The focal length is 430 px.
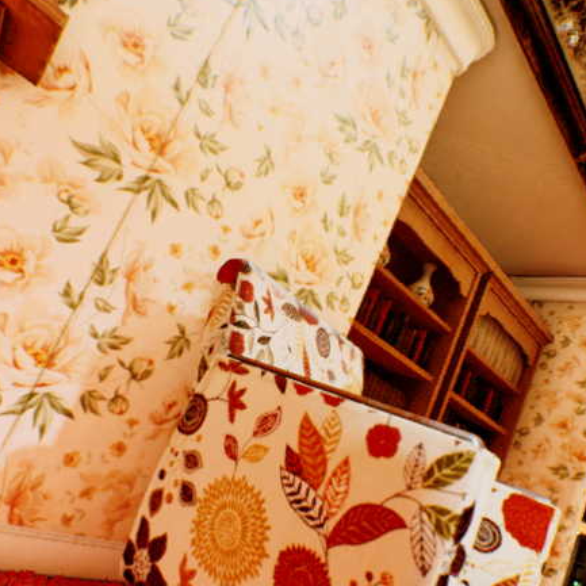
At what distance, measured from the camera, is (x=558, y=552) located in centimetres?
344

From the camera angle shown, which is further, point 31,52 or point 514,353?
point 514,353

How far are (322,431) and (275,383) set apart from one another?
17 centimetres

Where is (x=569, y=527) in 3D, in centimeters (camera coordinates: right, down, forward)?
(229, 196, 352)

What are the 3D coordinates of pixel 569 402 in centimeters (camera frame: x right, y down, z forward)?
(250, 101, 396)

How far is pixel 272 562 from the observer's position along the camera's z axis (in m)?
0.73

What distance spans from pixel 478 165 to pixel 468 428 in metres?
2.45

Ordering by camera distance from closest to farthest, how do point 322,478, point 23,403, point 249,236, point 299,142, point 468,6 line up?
1. point 322,478
2. point 23,403
3. point 249,236
4. point 299,142
5. point 468,6

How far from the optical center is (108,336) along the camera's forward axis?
1.45 m

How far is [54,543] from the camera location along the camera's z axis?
134 centimetres

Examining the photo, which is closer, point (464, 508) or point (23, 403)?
point (464, 508)

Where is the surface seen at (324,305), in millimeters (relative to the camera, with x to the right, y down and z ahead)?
(143, 67, 2060)

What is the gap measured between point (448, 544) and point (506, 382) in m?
3.78

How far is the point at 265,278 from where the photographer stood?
1399mm

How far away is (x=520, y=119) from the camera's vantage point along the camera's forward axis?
3.05 meters

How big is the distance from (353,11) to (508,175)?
80.5 inches

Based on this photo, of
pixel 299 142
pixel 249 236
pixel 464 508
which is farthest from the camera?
pixel 299 142

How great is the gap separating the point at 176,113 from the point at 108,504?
1.41m

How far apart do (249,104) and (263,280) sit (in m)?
0.80

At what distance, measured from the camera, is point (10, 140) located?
127 cm

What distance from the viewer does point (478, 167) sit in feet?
11.8

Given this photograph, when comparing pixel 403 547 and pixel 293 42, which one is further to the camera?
pixel 293 42

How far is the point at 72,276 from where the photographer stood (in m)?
1.37
